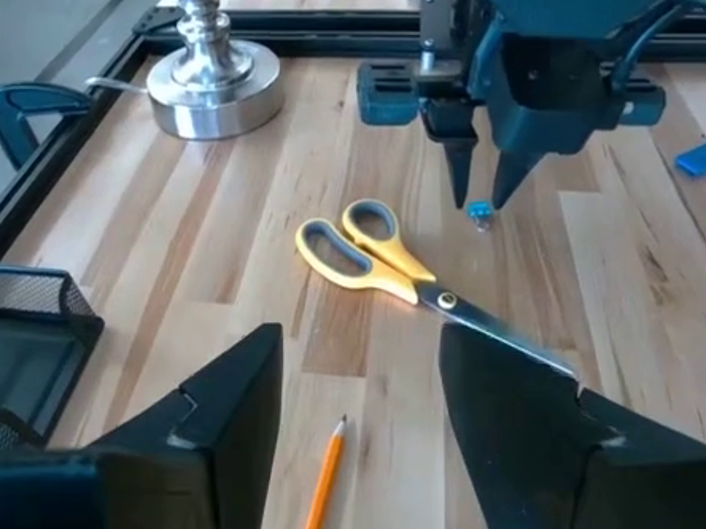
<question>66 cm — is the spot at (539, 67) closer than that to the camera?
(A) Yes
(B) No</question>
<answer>A</answer>
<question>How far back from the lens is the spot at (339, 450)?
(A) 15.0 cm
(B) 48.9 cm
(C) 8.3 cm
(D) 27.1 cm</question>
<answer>D</answer>
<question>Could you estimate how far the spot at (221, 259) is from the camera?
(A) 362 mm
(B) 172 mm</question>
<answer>A</answer>
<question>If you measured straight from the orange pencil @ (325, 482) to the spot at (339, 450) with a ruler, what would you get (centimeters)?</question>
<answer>1.9 cm</answer>
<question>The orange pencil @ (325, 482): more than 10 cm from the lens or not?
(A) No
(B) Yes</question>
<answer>B</answer>
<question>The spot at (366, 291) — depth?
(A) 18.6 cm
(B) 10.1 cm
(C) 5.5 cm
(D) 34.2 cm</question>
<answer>D</answer>
